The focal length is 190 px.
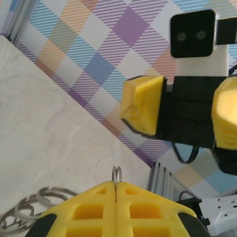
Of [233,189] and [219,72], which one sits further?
[233,189]

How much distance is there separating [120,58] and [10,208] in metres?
0.531

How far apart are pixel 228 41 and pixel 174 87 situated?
6.0cm

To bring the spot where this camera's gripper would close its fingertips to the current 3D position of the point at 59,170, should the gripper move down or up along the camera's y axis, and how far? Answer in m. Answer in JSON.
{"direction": "down", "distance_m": 0.084}

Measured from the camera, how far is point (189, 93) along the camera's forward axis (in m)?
0.190

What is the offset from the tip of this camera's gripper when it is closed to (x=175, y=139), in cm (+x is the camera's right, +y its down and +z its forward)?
(5.7, -1.4, 10.0)

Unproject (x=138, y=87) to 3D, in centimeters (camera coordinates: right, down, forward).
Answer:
(1.4, -2.2, 13.8)

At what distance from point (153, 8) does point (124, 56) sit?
168mm

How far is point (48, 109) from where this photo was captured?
0.560m

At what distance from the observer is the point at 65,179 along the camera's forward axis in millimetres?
437

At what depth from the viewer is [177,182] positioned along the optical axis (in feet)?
2.457

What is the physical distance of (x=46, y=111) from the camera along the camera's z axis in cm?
55.1

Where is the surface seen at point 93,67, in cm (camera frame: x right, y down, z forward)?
(-9.0, -18.3, 70.2)

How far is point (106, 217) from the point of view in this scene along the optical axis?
0.061 meters

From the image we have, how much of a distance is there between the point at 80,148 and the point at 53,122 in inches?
4.22

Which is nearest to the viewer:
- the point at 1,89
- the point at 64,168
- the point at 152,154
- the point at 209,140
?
the point at 209,140

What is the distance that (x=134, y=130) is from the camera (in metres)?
0.182

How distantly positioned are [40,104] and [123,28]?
1.164 feet

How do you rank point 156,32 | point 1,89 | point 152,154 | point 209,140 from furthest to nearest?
point 152,154
point 156,32
point 1,89
point 209,140

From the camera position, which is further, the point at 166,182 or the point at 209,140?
the point at 166,182

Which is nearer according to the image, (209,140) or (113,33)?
(209,140)

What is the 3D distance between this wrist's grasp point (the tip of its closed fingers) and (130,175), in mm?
522

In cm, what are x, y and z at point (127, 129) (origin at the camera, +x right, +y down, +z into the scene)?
(3.5, 4.1, 75.3)

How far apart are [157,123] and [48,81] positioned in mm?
561

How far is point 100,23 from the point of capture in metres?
0.639

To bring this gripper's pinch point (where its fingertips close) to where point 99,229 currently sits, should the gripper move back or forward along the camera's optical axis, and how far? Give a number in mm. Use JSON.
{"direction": "back", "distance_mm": 36}

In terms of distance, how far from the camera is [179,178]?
2.511 feet
